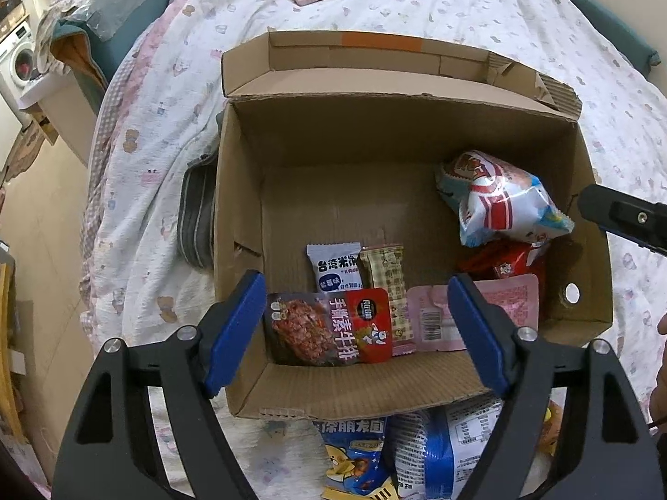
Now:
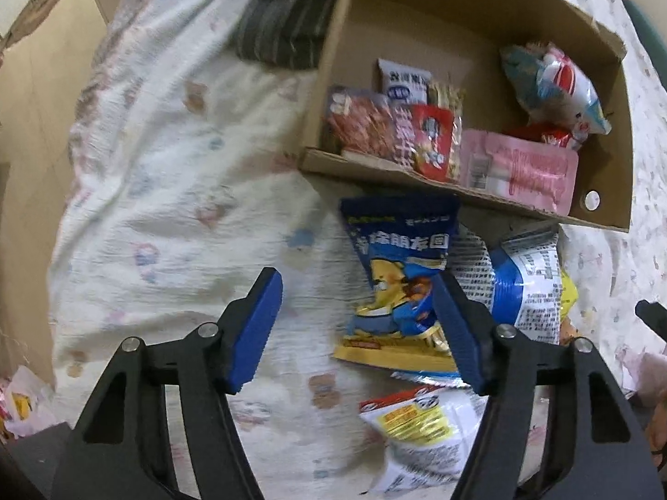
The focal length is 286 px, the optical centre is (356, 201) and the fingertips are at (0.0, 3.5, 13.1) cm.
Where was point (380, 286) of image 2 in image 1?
[333, 462]
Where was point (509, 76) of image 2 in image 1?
[449, 203]
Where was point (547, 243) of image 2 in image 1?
[487, 406]
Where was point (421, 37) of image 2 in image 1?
[345, 200]
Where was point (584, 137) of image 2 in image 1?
[546, 243]
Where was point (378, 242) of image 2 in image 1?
[327, 431]
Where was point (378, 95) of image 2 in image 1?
[309, 293]
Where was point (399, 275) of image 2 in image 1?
[345, 457]
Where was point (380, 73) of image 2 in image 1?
[310, 263]
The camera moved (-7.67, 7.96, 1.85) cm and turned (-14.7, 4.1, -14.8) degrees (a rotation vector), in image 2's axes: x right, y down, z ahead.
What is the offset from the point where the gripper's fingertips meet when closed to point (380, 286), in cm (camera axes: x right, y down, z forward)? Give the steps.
In image 1: (333, 462)
Lens distortion: too large to triangulate
Depth ≈ 14.6 cm
Right of the camera ≈ 1.3 cm
Down from the camera ≈ 4.5 cm
Offset = (right, down, depth) − fingertips = (1.3, 4.5, 14.6) − (0.0, 3.5, 13.1) = (1.3, 1.0, 1.5) cm
Would closing now pinch that exact spot? maybe
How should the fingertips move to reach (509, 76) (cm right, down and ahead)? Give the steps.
In image 1: (449, 203)
Lens distortion: too large to triangulate
Depth ≈ 22.9 cm
Right of the camera ≈ 14.9 cm
Down from the camera ≈ -12.1 cm
Offset = (right, down, depth) − fingertips = (14.9, -12.1, 22.9) − (0.0, 3.5, 13.1) = (14.9, -15.6, 9.8) cm
Would closing now pinch that exact spot? no
